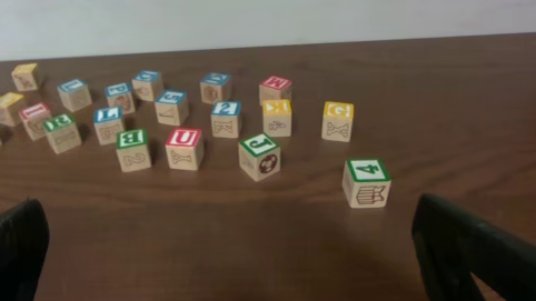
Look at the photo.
The lateral move that lines the hand up with the cube at 367,179 is 11.7cm to the right.
The remaining forward travel before the fingers are even with the cube at 367,179 is 17.2cm.
